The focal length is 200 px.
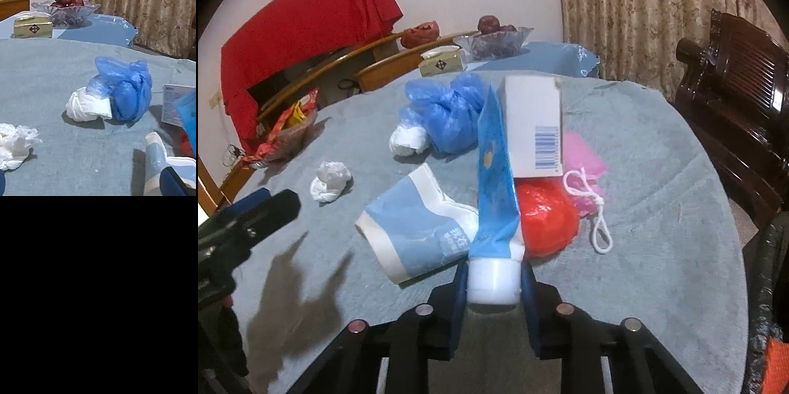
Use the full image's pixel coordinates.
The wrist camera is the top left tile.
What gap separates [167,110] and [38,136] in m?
0.18

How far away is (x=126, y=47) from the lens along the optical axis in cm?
57.4

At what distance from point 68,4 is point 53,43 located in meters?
0.28

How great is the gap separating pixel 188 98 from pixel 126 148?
9.7 cm

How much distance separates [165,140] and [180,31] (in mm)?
2067

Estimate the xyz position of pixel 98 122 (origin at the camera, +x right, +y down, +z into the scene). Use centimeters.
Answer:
(0.1, 3.4, 27.0)

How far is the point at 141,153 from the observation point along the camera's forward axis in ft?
0.76

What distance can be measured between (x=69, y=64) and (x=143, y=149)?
256mm

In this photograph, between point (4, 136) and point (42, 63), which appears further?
point (42, 63)

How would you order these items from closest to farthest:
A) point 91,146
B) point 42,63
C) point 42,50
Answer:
1. point 91,146
2. point 42,63
3. point 42,50

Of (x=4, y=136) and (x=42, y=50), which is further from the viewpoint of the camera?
(x=42, y=50)

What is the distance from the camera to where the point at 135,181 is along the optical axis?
0.638 ft

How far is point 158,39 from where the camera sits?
214.7 cm

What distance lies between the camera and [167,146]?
0.795ft

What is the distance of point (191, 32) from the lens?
1.89 meters

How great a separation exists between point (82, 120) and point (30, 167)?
0.309ft

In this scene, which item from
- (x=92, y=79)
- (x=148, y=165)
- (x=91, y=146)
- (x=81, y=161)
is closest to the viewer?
(x=148, y=165)

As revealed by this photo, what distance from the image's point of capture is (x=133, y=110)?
256 millimetres

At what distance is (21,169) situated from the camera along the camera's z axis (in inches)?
7.57

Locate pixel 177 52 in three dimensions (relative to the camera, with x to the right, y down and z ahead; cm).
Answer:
(90.9, -53.5, 208.6)

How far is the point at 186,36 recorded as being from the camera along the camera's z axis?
194.3 cm

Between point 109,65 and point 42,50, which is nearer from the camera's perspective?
point 109,65

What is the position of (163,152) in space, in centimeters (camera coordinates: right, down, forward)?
(6.7, 5.4, 18.6)
